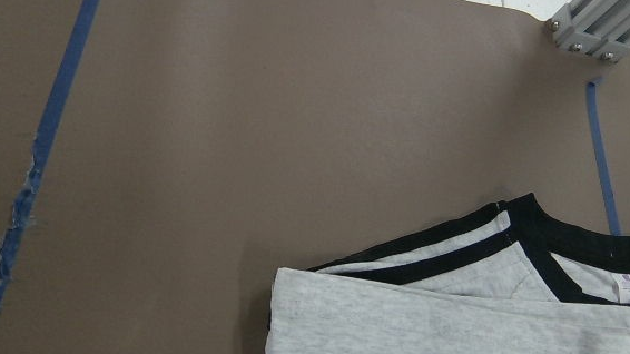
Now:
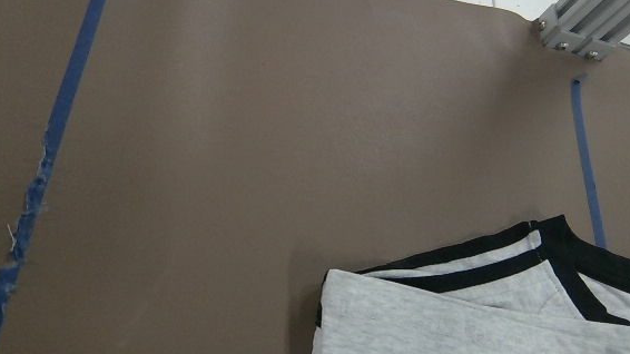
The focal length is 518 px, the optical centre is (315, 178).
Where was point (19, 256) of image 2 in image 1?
[4, 274]
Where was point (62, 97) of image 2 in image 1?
[52, 104]
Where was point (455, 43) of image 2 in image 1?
[465, 45]
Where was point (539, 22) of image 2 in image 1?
[552, 23]
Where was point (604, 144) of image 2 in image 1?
[621, 149]
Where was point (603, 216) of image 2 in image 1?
[621, 226]
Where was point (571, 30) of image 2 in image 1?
[586, 31]
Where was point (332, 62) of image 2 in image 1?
[336, 66]
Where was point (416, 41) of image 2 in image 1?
[424, 43]
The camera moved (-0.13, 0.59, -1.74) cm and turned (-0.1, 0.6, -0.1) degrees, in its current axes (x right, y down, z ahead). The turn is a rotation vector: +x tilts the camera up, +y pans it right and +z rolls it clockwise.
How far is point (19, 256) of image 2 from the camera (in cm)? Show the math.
In image 1: (4, 274)
Lens distortion: small
Corrected for the turn = (4, 274) rotated by (0.1, -0.6, 0.1) degrees = (-3, 273)
Shift in x = -3 - 19 = -22 px
Pixels from centre = -3 - 315 = -318 px
Depth = (focal length * move right - pixels from centre * move ahead) / shift = (518 * (-0.13) - (-318) * (-1.74)) / (-22) = (-67.34 - 553.32) / (-22) = -620.66 / (-22) = 28.2 cm
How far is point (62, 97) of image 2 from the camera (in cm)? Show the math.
In image 1: (52, 104)
Lens distortion: small
Corrected for the turn = (52, 104) rotated by (0.1, -0.6, 0.1) degrees = (45, 102)
Shift in x = 45 - 62 = -17 px
Pixels from centre = 45 - 315 = -270 px
Depth = (focal length * move right - pixels from centre * move ahead) / shift = (518 * (-0.13) - (-270) * (-1.74)) / (-17) = (-67.34 - 469.8) / (-17) = -537.14 / (-17) = 31.6 cm
